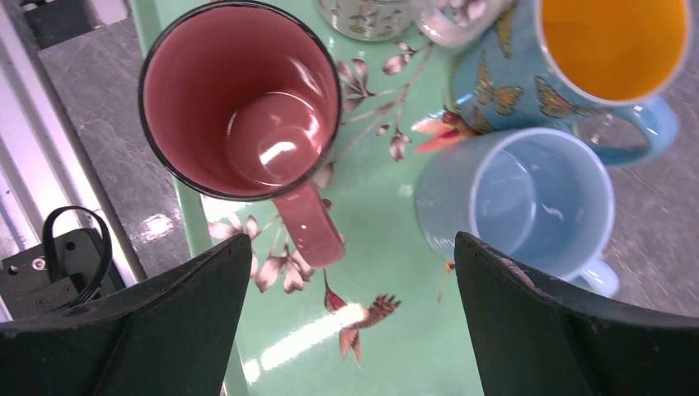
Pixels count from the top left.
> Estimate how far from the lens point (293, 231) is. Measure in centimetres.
Estimated at 16.5 centimetres.
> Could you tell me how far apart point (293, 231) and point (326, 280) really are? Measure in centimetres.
About 11.9 centimetres, straight-line.
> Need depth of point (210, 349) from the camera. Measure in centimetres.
10.8 centimetres.
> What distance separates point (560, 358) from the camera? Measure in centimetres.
The depth is 7.2 centimetres.
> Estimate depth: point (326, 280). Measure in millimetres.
Roughly 274 millimetres.
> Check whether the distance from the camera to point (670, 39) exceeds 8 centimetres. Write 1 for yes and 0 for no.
1
